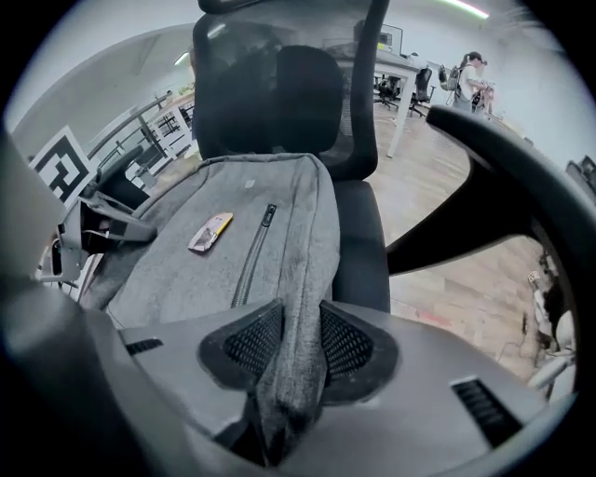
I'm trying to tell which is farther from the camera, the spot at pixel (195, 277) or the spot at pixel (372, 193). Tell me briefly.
the spot at pixel (372, 193)
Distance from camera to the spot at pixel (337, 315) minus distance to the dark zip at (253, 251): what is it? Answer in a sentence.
That's about -7.1 cm.
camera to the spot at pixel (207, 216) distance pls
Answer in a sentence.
I'd say 19.7 cm.
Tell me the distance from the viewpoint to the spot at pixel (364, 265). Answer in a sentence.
It's roughly 18.6 cm from the lens.
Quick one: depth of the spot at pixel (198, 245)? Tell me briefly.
Around 15.9 cm.
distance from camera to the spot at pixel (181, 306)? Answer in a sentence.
The depth is 12.9 cm.
